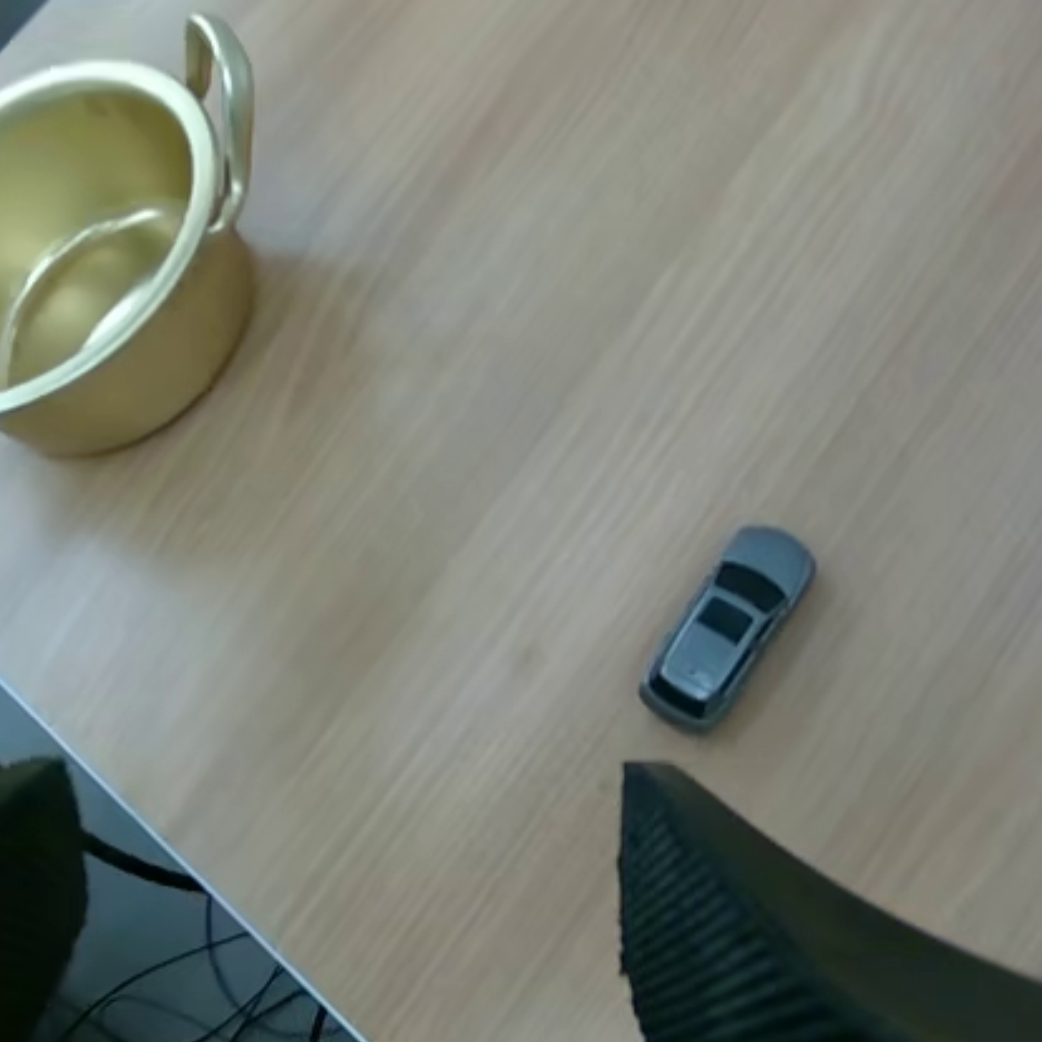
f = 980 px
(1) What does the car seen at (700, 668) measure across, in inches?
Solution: around 1.0 in
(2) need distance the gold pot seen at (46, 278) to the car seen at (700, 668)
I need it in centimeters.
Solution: around 34.4 cm
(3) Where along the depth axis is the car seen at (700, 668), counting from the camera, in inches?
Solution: around 11.0 in
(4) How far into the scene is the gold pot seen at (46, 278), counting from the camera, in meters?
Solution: around 0.445 m
